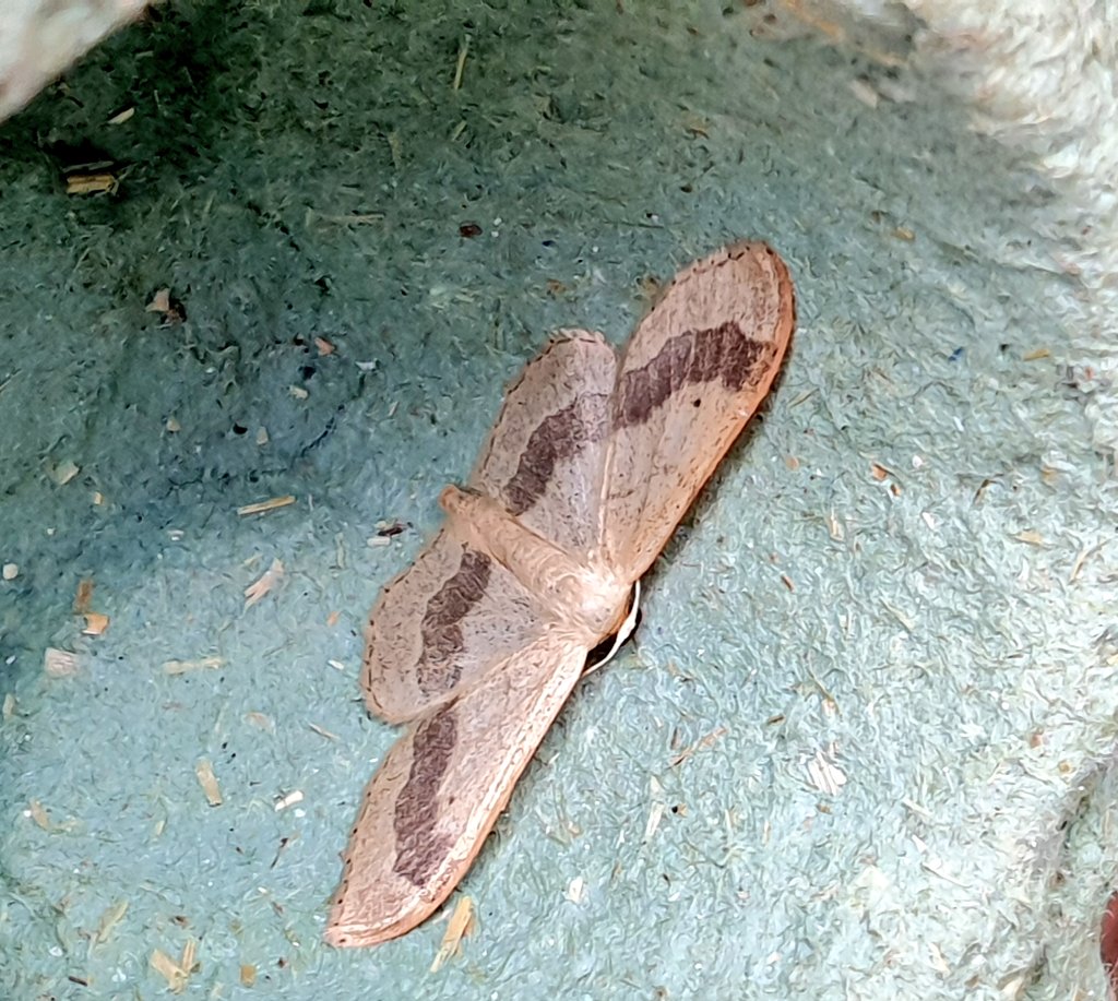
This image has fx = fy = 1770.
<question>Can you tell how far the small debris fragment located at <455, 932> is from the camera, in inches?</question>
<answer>I'd say 2.3 in.</answer>
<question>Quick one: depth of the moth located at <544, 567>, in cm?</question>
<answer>I'd say 6.0 cm.</answer>
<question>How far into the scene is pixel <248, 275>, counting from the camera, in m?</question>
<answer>It's 0.062 m away.</answer>
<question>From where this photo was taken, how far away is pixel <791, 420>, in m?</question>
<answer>Around 0.054 m.</answer>
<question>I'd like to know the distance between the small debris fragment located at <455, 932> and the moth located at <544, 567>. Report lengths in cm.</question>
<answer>Estimated: 1.2 cm.</answer>
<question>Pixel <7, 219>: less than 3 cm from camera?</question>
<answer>no</answer>
